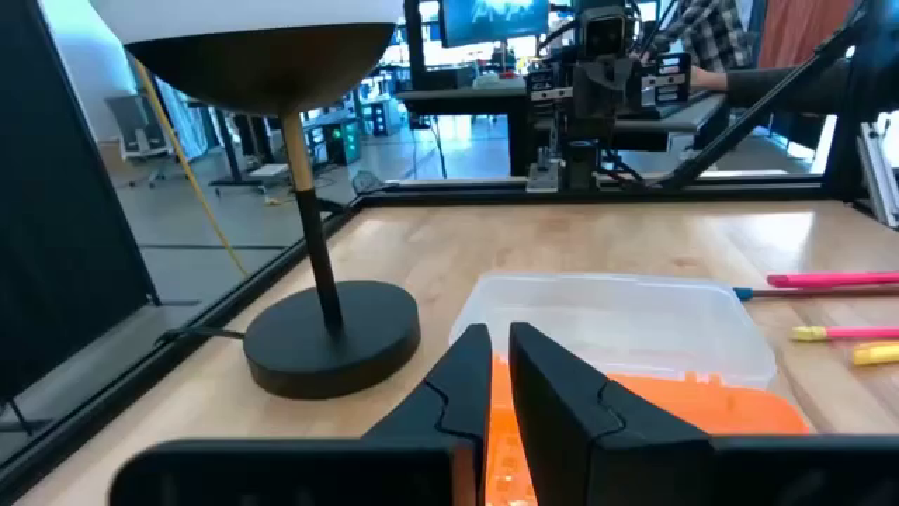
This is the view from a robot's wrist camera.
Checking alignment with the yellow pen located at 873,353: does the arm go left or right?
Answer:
right
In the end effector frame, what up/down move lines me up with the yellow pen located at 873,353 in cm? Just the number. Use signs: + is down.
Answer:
12
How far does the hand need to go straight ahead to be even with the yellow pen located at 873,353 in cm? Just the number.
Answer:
19
